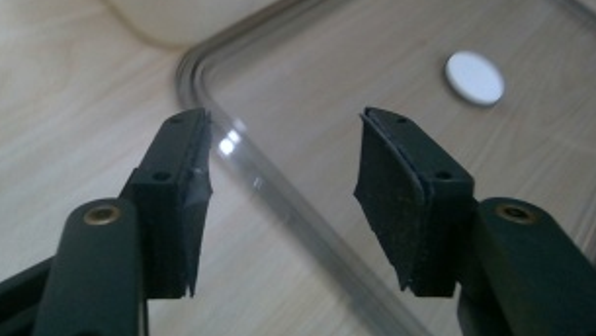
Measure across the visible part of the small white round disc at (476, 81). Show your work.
True size ≈ 3.5 cm
Opposite edges: (451, 56), (496, 100)
Apparent size = √((496 - 451)² + (100 - 56)²) = 63 px
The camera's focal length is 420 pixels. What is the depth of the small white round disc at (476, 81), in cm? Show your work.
Depth = focal length · true size / apparent size = 420 · 3.5 / 63 = 23.3 cm
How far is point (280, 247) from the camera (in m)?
0.17
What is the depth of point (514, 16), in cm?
29.9
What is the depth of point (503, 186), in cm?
21.5
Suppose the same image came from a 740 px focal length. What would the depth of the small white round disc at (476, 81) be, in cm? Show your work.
Depth = focal length · true size / apparent size = 740 · 3.5 / 63 = 41.1 cm
